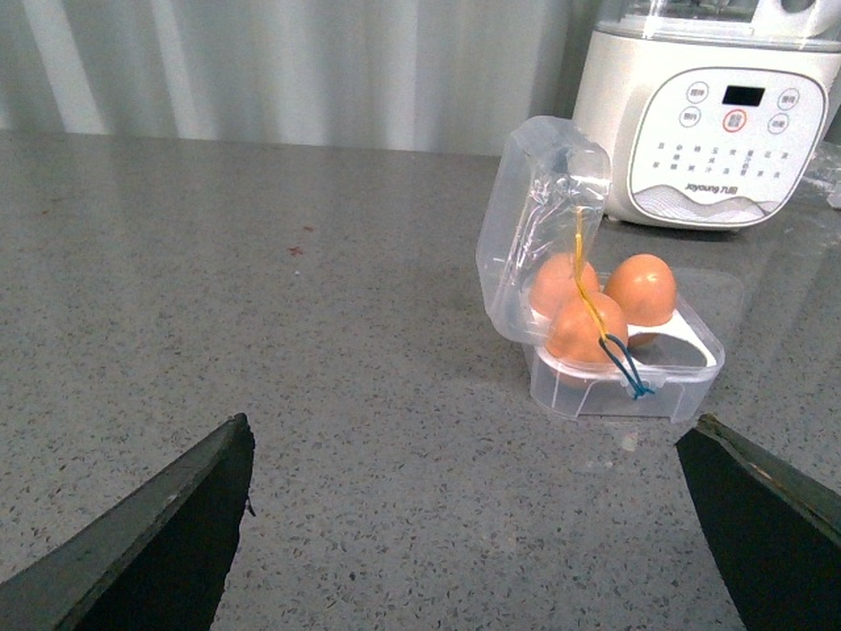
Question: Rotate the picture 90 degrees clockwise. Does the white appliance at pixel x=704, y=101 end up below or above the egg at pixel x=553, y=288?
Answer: Below.

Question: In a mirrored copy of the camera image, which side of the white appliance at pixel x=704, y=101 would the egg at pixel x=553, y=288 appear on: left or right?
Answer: Right.

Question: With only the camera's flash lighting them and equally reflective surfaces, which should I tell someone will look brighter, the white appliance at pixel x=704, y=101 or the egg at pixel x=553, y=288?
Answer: The egg.

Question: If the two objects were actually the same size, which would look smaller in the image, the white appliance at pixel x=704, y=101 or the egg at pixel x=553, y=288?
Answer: The white appliance.

